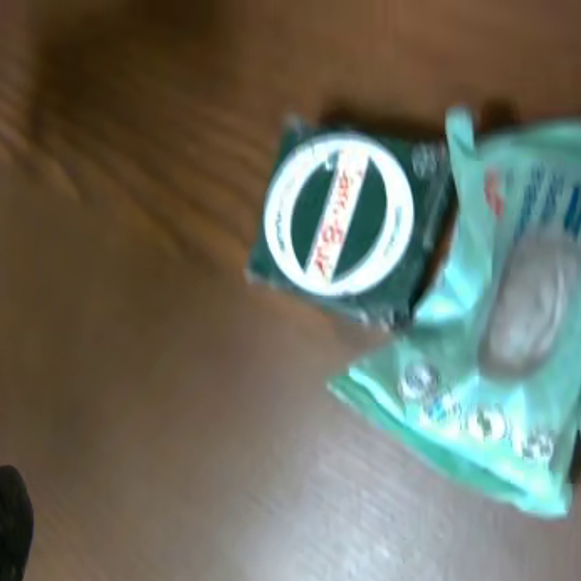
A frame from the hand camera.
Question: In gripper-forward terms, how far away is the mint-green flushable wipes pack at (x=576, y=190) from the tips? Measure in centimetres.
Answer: 8.0 cm

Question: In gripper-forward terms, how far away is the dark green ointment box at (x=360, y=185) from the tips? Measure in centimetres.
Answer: 12.0 cm

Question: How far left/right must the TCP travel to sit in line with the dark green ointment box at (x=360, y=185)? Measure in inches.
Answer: 0.9 in right

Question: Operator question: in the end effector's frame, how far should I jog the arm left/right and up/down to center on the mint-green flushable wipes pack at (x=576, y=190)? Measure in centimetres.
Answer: 8.0 cm right, 3.6 cm up

